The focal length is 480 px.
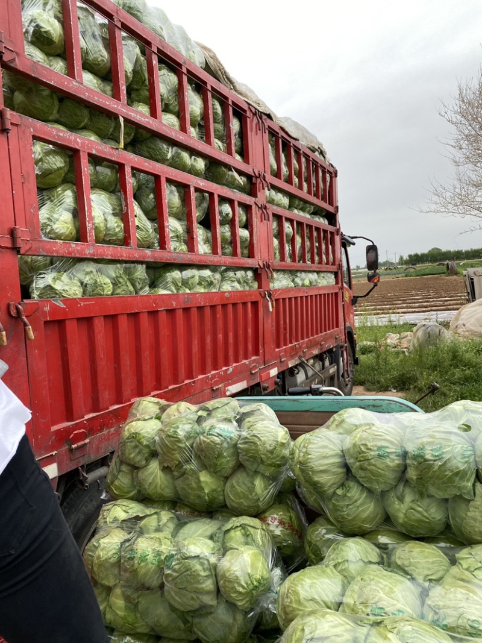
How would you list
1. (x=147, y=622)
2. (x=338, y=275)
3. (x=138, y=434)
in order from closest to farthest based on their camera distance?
1. (x=147, y=622)
2. (x=138, y=434)
3. (x=338, y=275)

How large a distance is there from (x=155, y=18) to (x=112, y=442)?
2678 mm

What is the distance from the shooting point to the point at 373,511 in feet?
5.10

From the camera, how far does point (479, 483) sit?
1.45 metres

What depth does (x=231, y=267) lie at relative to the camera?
3.97 m

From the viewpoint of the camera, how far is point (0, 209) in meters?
2.00

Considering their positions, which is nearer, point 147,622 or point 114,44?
point 147,622

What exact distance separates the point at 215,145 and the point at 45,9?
1570 mm

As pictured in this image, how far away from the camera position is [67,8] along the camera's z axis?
93.8 inches

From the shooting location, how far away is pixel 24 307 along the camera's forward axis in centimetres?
207

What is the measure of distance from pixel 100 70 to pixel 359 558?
2.68m

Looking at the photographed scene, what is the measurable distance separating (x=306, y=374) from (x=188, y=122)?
10.9 ft

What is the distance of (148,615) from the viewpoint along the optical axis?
5.33 feet

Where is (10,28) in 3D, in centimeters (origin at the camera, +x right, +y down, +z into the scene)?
(-99, -126, 208)

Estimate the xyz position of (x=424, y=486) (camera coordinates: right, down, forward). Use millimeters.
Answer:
(560, 502, 1478)

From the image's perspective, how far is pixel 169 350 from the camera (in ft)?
10.2

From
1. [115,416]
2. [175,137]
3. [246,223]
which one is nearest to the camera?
[115,416]

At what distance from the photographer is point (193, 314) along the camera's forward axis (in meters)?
3.35

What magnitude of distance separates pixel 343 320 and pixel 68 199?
18.5ft

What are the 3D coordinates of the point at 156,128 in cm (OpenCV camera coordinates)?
(-51, -118, 295)

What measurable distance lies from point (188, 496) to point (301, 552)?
18.3 inches

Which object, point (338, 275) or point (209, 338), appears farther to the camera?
point (338, 275)

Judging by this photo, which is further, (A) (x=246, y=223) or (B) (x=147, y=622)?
(A) (x=246, y=223)
